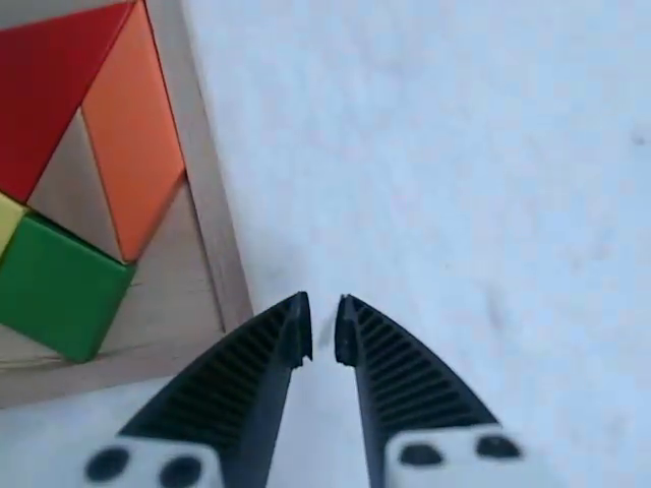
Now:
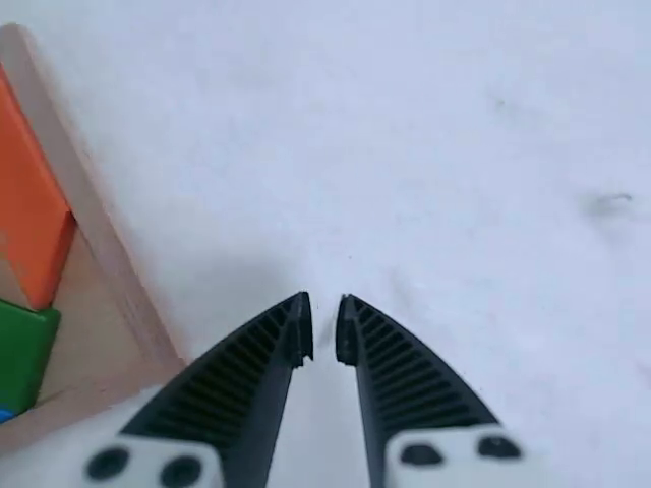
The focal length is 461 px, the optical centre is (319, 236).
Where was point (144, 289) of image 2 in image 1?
[239, 262]
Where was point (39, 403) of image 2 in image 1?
[100, 356]
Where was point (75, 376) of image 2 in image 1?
[145, 336]
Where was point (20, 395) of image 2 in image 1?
[86, 347]
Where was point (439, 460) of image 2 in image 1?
on the gripper
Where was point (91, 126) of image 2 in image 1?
[224, 81]
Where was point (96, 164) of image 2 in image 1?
[220, 122]
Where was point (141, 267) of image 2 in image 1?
[241, 239]
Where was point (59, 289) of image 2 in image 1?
[150, 243]
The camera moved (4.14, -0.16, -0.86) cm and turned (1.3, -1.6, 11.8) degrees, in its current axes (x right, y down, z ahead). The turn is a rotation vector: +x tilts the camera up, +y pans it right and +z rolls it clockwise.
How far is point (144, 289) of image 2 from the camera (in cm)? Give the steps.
In image 1: (239, 262)
Lens distortion: small
With the camera's turn undone = (239, 262) rotated by (-1.3, 1.6, -11.8) degrees = (260, 287)
Shift in x = 260 - 144 = 116 px
Pixels from centre = 260 - 319 = -59 px
Depth = (focal length × move right - pixels from centre × move ahead) / shift = (461 × 4.14 - (-59) × (-0.86)) / 116 = (1908.54 - 50.74) / 116 = 1857.8 / 116 = 16.0 cm
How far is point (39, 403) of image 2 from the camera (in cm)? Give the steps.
In image 1: (100, 356)
Lens distortion: small
With the camera's turn undone = (100, 356) rotated by (-1.3, 1.6, -11.8) degrees = (144, 407)
Shift in x = 144 - 39 = 105 px
Pixels from centre = 144 - 319 = -175 px
Depth = (focal length × move right - pixels from centre × move ahead) / shift = (461 × 4.14 - (-175) × (-0.86)) / 105 = (1908.54 - 150.5) / 105 = 1758.04 / 105 = 16.7 cm
